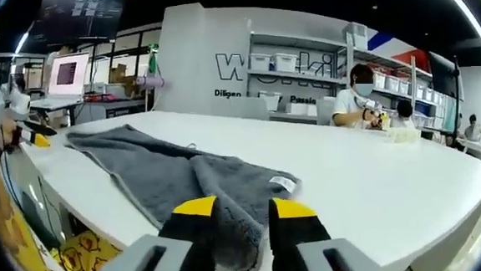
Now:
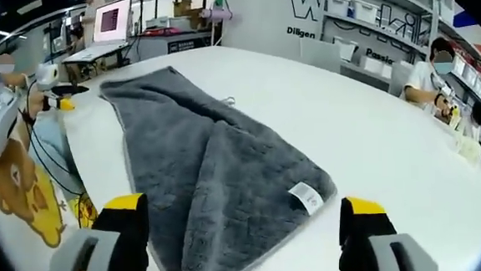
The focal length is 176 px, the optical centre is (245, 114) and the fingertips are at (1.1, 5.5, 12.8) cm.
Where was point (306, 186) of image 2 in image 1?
[279, 177]
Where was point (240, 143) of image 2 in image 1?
[218, 166]
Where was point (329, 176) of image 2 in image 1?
[289, 173]
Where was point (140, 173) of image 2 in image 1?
[144, 196]
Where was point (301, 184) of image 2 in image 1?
[274, 177]
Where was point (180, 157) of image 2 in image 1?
[174, 181]
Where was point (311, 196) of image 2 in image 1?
[284, 181]
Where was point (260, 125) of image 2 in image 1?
[226, 155]
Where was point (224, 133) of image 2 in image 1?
[203, 161]
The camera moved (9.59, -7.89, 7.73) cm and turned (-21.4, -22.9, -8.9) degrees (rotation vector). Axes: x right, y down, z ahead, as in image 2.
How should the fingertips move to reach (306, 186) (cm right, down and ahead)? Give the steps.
Match in image 1: (279, 177)
Lens distortion: large, but it has little effect on this depth
Without the rotation = (279, 177) rotated by (21.4, 22.9, 8.9) degrees = (351, 123)
Disparity in y = 123 - 186 = -63 px
Pixels from centre = 123 - 114 = 9 px
Depth = (focal length × move down - pixels from centre × move ahead) / disparity = (176 × (-7.89) - 9 × 7.73) / (-63) = (-1388.64 - 69.57) / (-63) = -1458.21 / (-63) = 23.1 cm
Right of the camera ≈ 9.1 cm
Down from the camera ≈ 10.7 cm
Offset = (right, down, depth) - fingertips = (9.1, 10.7, 23.1) - (1.1, 5.5, 12.8) = (8.0, 5.2, 10.3) cm
Between the fingers? no
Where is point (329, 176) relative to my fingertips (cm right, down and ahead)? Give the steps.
Match in image 1: (289, 173)
Lens distortion: large, but it has little effect on this depth
Without the rotation = (289, 173) rotated by (21.4, 22.9, 8.9) degrees = (365, 122)
Disparity in y = 122 - 176 = -54 px
Pixels from centre = 122 - 114 = 8 px
Depth = (focal length × move down - pixels from centre × move ahead) / disparity = (176 × (-7.89) - 8 × 7.73) / (-54) = (-1388.64 - 61.84) / (-54) = -1450.48 / (-54) = 26.9 cm
Right of the camera ≈ 14.7 cm
Down from the camera ≈ 10.8 cm
Offset = (right, down, depth) - fingertips = (14.7, 10.8, 26.9) - (1.1, 5.5, 12.8) = (13.6, 5.3, 14.1) cm
Between the fingers? no
